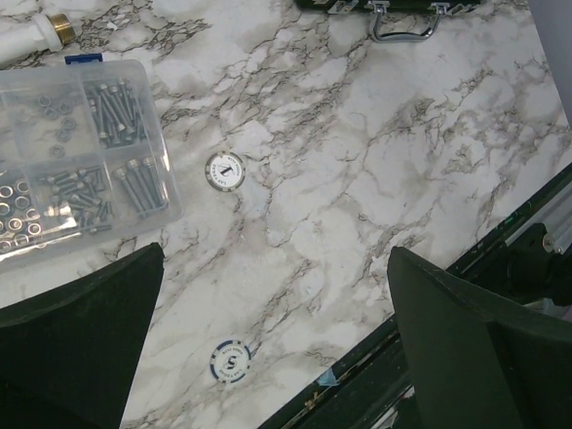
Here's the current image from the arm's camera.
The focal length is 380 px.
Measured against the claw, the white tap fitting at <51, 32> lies left.
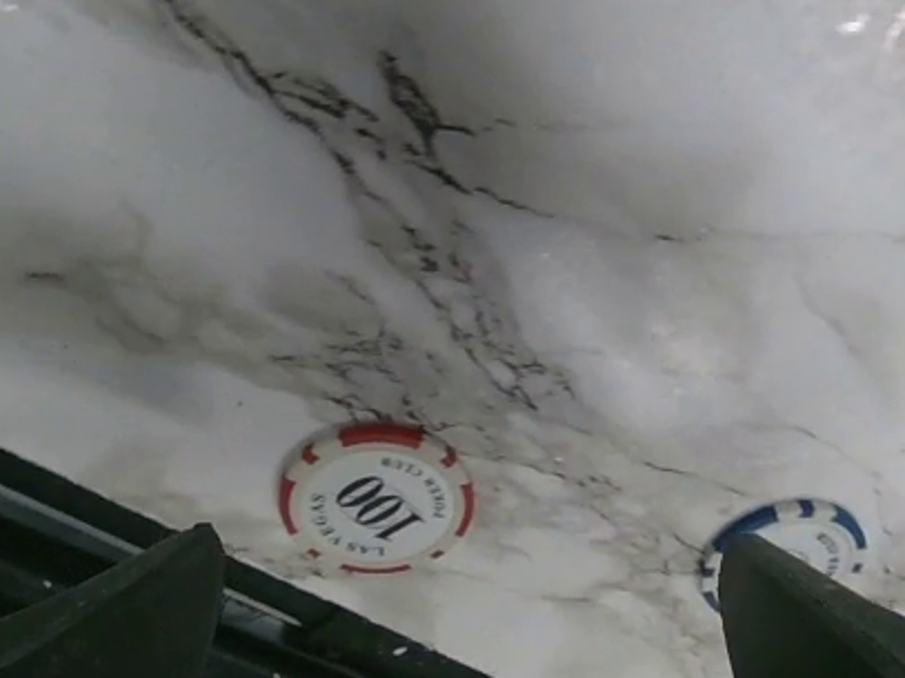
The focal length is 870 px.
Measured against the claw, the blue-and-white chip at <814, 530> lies right.
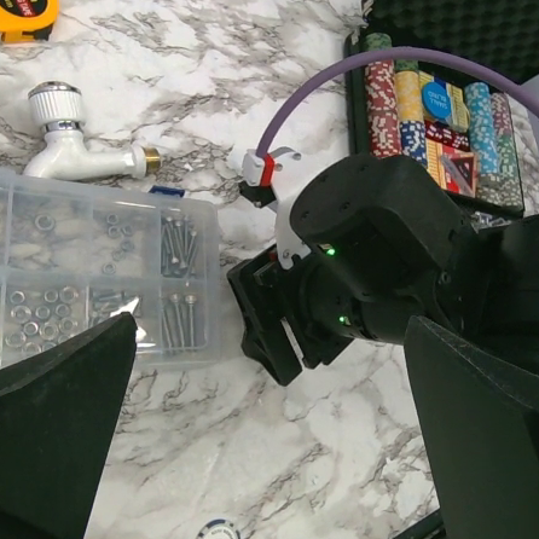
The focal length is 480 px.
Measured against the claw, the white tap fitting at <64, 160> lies left.
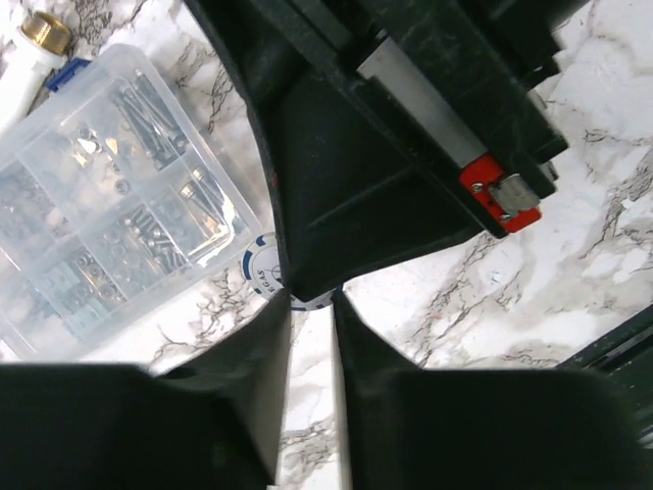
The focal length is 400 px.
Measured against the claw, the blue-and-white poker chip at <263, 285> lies left.
